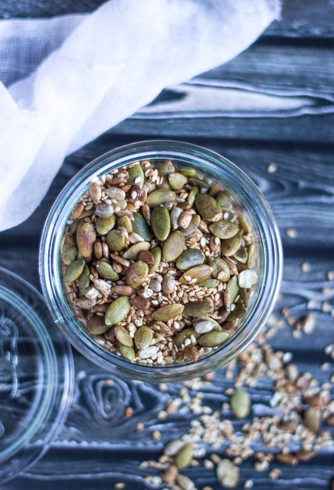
Question: Let me know the length of the green pumpkin seed at pixel (161,222). Use cm.
Answer: 1.2

Question: How wide is the glass jar at pixel (208,173) from the gripper's point of view, in cm?
Answer: 8.7

Question: How much is the width of the green pumpkin seed at pixel (161,222), in cm?
Answer: 0.7

Question: What is the depth value of the glass jar at pixel (208,173), in cm?
Answer: 26.7

